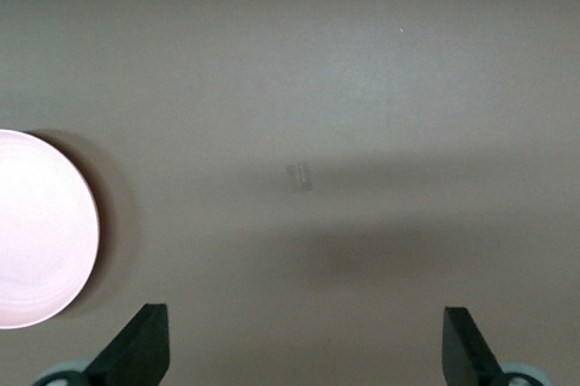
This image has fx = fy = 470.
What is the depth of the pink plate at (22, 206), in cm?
47.2
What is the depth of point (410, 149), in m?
0.452
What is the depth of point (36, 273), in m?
0.476
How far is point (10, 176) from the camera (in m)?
0.472
